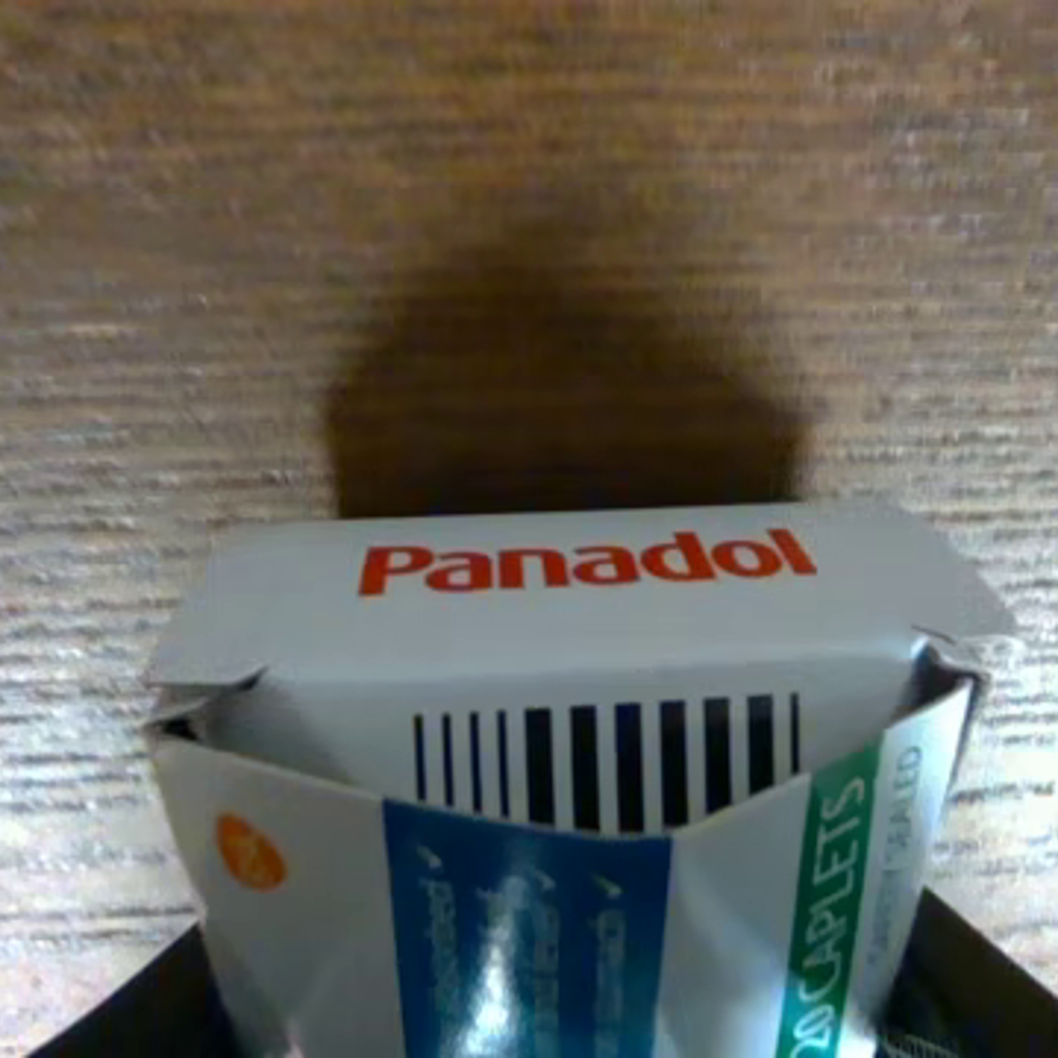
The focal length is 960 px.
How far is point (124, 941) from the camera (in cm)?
10.2
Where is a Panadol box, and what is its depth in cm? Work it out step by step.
Position in the image: (559, 739)
Opposite edges: (160, 781), (947, 781)
Size in pixels = 947 - 160 = 787 px
True size: about 4.8 cm
Depth = focal length * true size / size in pixels = 960 * 4.8 / 787 = 5.9 cm
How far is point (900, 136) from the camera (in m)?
0.070
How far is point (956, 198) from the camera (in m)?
0.072
